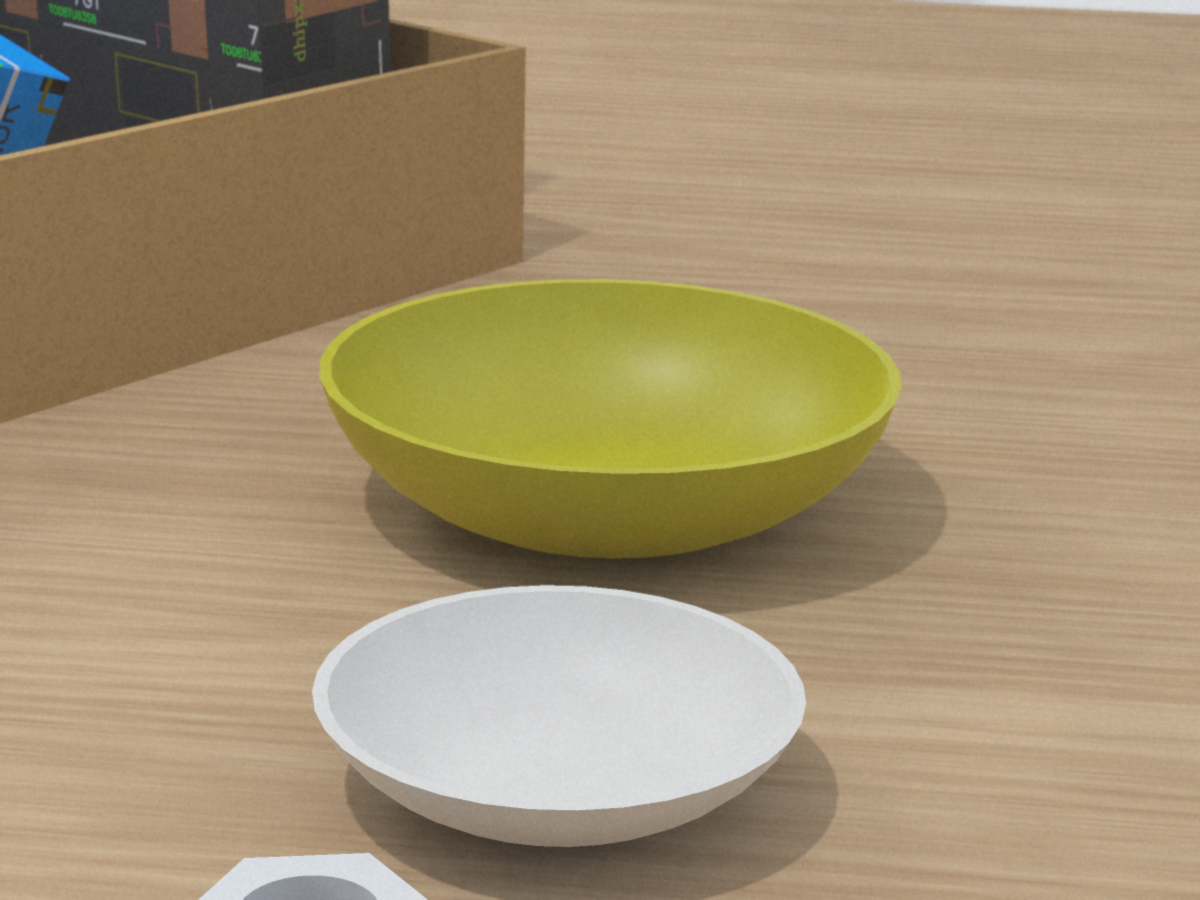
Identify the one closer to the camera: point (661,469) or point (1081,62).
point (661,469)

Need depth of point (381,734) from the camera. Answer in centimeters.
about 50.8 centimeters

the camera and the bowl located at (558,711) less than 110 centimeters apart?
yes

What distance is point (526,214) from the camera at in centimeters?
about 90.7 centimeters

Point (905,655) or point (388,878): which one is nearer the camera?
point (388,878)

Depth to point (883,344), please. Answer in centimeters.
about 77.8 centimeters

